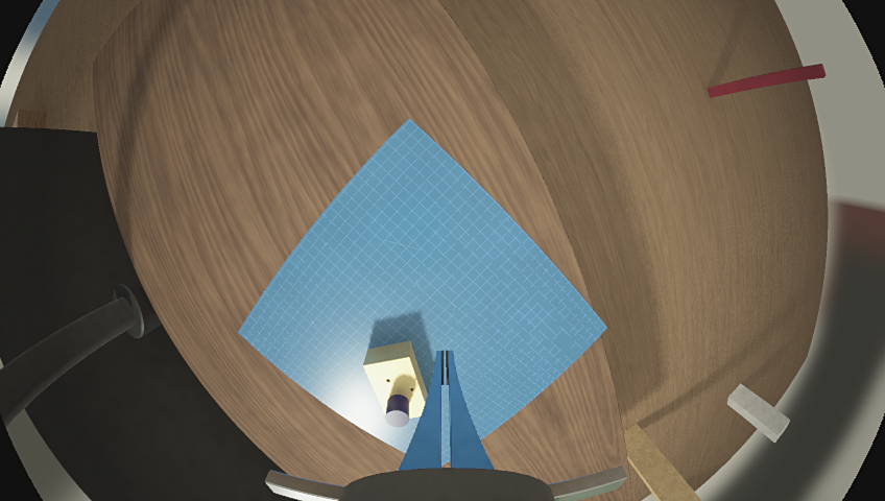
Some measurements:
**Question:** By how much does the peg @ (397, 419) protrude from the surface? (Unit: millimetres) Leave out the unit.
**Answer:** 26

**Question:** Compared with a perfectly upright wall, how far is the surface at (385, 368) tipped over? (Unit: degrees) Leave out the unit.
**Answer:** 90

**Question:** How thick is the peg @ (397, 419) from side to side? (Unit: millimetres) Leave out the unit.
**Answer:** 25

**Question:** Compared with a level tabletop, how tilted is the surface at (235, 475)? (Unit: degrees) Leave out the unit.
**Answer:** 90

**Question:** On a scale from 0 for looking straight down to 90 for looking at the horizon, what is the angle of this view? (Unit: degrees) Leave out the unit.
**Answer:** 12

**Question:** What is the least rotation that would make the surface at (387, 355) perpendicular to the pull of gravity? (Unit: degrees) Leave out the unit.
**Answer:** 89

